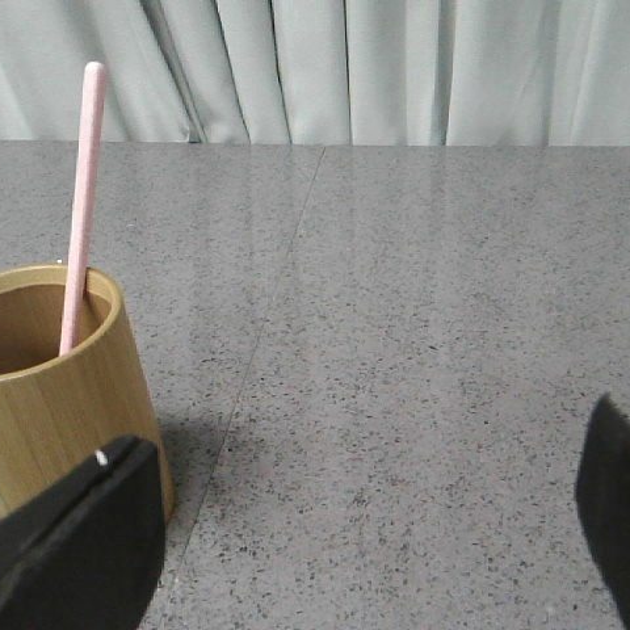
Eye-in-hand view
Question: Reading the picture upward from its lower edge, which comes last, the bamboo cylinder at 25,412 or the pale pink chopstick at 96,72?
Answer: The pale pink chopstick

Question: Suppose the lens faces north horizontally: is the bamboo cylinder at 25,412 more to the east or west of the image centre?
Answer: West

